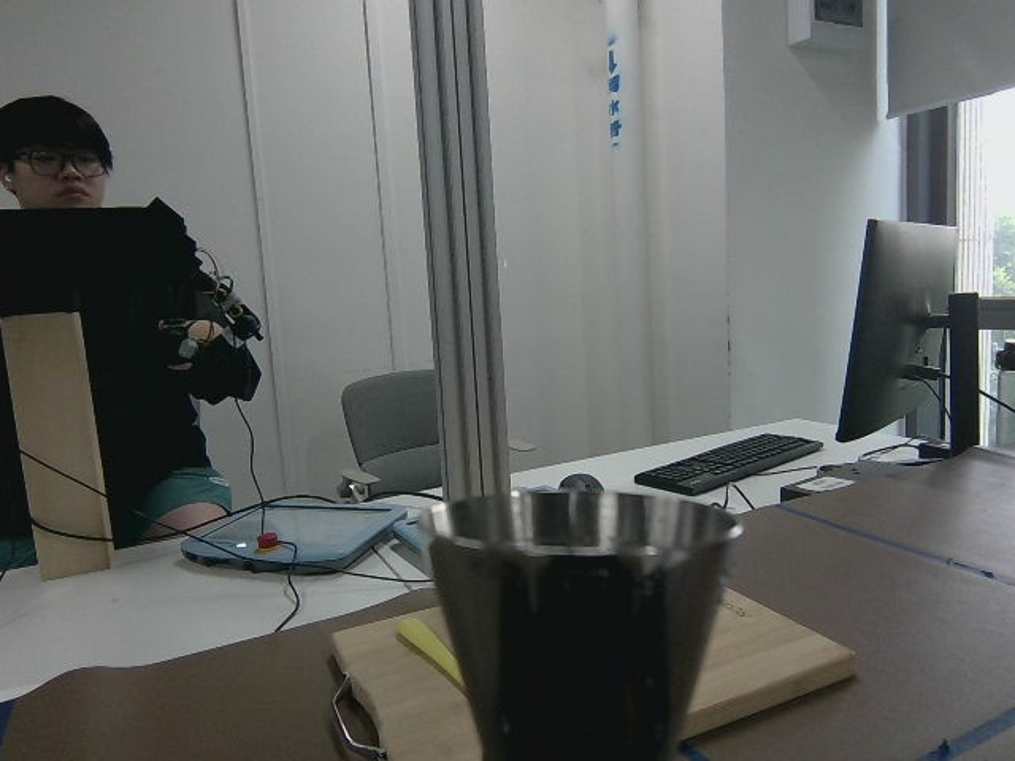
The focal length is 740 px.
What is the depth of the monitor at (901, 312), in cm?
113.7
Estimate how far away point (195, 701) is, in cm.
55.2
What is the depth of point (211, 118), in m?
2.34
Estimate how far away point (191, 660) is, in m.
0.62
